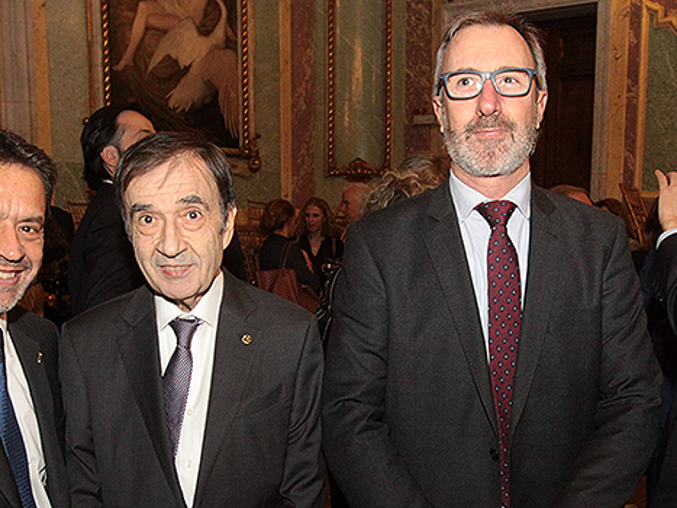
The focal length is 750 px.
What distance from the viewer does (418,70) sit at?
860cm

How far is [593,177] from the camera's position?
7.61 m

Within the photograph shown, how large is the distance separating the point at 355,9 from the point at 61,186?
12.5 ft

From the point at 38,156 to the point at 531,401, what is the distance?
124cm

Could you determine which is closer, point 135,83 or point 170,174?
point 170,174

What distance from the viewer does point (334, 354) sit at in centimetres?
177

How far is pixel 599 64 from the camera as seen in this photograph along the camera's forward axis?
7531 millimetres

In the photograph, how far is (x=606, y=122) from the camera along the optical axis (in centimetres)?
748

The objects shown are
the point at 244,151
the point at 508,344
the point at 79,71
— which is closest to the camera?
the point at 508,344

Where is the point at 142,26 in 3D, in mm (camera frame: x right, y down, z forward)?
(-1693, -1973, 6618)

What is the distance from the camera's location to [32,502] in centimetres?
162

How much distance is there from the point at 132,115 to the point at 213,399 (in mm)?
1438

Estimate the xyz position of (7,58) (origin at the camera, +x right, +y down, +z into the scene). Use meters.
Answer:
(-2.51, -1.49, 5.88)

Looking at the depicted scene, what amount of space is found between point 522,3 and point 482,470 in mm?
7238

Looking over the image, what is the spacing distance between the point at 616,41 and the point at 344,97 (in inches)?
116

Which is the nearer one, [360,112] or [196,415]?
[196,415]

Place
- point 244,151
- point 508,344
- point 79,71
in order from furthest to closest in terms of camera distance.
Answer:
point 244,151
point 79,71
point 508,344

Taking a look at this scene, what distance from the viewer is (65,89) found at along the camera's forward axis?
6156 mm

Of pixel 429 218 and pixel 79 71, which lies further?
pixel 79 71

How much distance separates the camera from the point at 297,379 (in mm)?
1776

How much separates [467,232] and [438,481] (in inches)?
22.8

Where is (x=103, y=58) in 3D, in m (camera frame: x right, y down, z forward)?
(-1.93, -1.61, 6.31)

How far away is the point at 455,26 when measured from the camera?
5.80 ft
